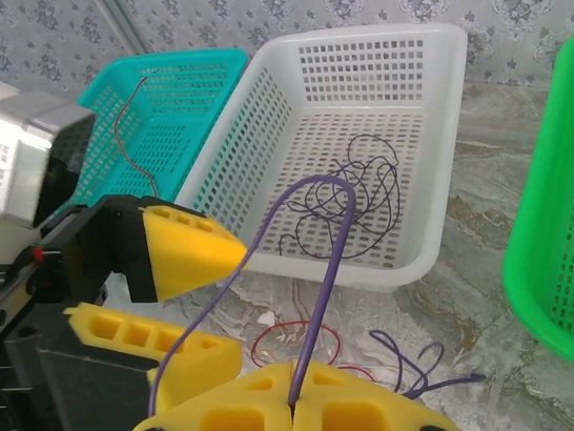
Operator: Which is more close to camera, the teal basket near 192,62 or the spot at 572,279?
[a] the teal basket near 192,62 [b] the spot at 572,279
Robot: [b]
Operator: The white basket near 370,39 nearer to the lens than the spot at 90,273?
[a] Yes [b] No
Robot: [b]
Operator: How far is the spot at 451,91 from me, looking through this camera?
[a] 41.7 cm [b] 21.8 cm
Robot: [a]
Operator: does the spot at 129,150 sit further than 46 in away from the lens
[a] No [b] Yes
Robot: [a]
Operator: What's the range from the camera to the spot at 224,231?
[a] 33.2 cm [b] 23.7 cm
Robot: [b]
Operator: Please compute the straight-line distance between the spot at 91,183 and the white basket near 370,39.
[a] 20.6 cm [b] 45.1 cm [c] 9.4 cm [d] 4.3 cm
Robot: [b]
